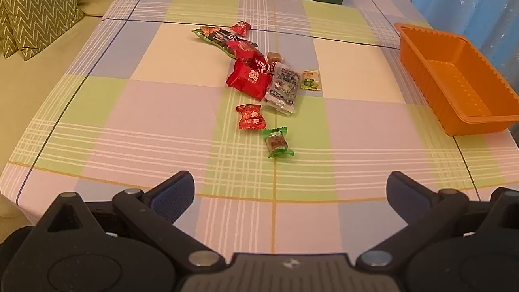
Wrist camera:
If the orange tray @ (463,80) were picked up and set down at the small red candy @ (251,117), which way would it have moved across the image: left or right?
=> Left.
Does moving the small red candy @ (251,117) to where the orange tray @ (463,80) is mean moving it farther from the camera or closer to the camera?
=> Farther.
In camera terms, the target is the green-wrapped candy @ (278,143): what left/right, up/down and forward/back move should the orange tray @ (463,80) make to get there?
=> Left by 0.397 m; down by 0.098 m; back by 0.229 m.
Toward the big red packet @ (248,80) in the image: is the green-wrapped candy @ (278,143) moved up or down?
=> Up.
left or right: which way does the orange tray @ (463,80) go to reach the silver packet @ (284,88)?
=> Left.
Judging by the image, which way, down or up, should the silver packet @ (284,88) go to reach the green-wrapped candy @ (278,143)?
=> Down.
To bring the orange tray @ (463,80) to the big red packet @ (248,80), should the robot move it toward the left or the right side of the image?
=> Left.
